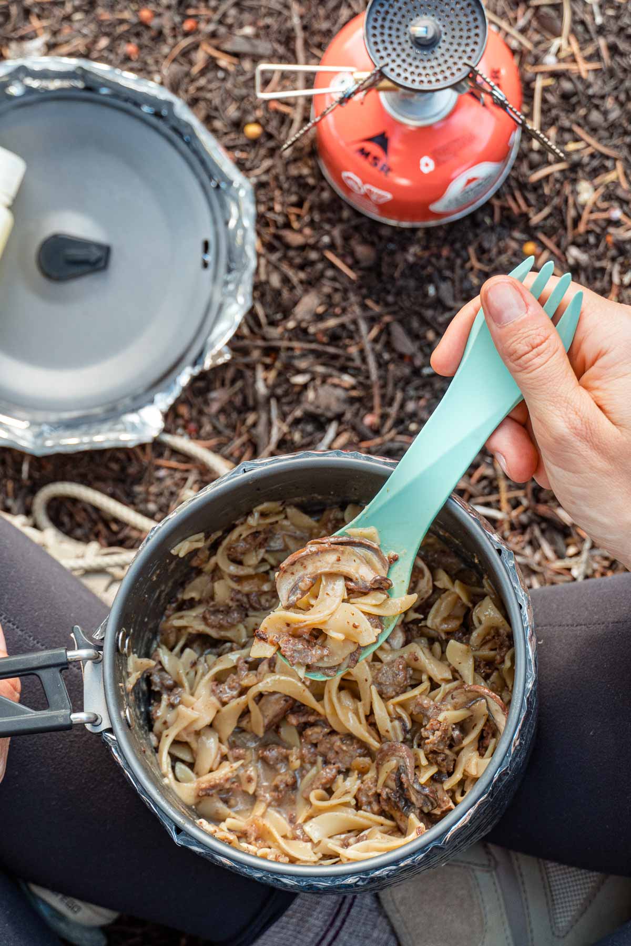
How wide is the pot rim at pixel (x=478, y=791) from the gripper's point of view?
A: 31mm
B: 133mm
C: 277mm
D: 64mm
B
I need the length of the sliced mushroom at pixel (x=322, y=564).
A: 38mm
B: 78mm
A
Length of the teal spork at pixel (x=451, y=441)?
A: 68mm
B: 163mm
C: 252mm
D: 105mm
B
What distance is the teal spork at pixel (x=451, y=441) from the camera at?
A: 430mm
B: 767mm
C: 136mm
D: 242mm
A
